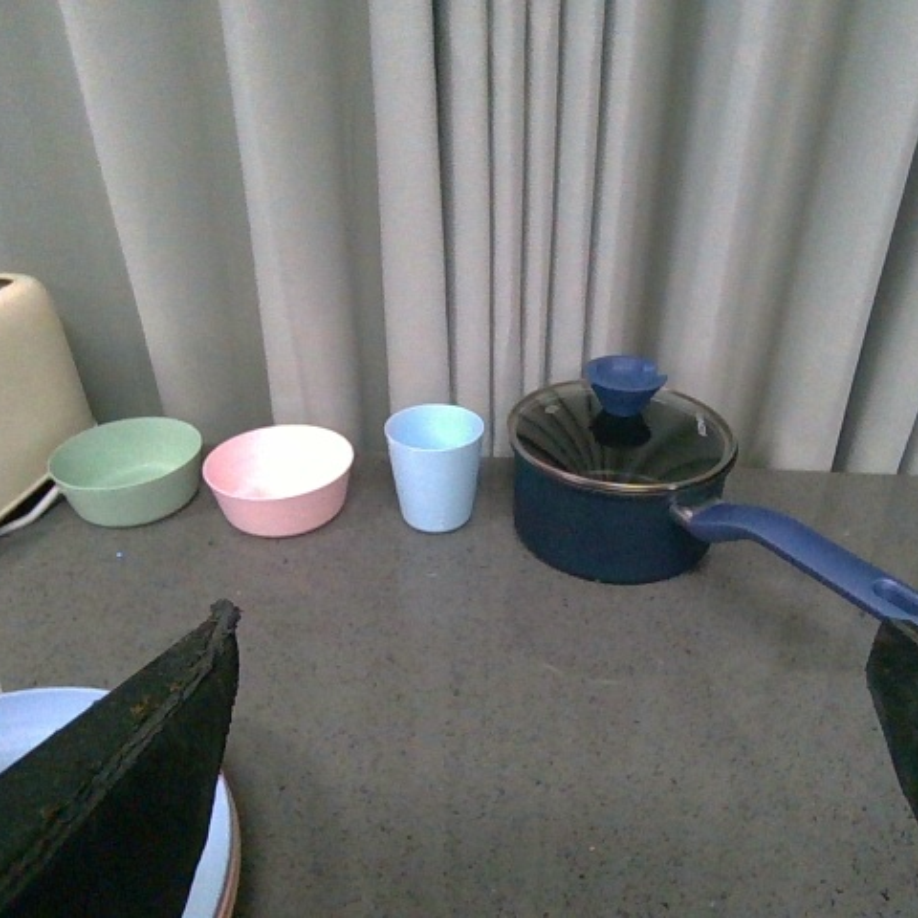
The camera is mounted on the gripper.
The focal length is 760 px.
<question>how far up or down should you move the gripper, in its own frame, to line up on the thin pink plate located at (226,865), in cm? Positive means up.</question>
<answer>-23.9</answer>
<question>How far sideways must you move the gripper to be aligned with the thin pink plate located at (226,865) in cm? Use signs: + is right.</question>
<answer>-11.9</answer>
